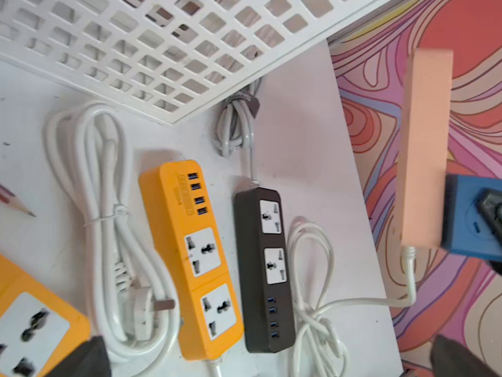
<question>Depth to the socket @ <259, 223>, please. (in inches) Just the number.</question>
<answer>14.6</answer>
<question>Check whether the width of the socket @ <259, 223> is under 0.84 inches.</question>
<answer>No.</answer>
